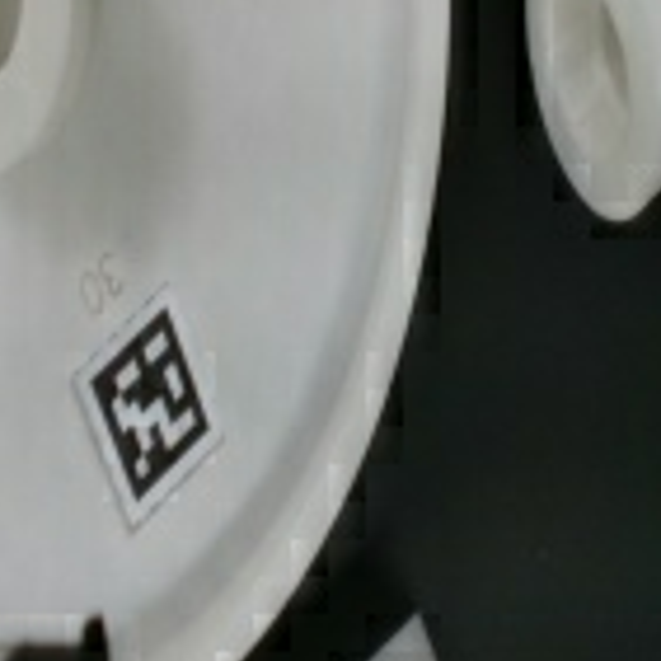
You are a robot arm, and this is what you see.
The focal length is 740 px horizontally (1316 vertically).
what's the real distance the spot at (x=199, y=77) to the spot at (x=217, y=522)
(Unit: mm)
62 millimeters

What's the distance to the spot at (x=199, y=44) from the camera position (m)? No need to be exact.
0.18 meters

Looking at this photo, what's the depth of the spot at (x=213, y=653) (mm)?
193 millimeters

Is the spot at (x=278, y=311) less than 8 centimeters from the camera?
No

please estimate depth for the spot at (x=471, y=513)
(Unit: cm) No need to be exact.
20 centimeters

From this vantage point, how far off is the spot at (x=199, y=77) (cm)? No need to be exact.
18 centimeters

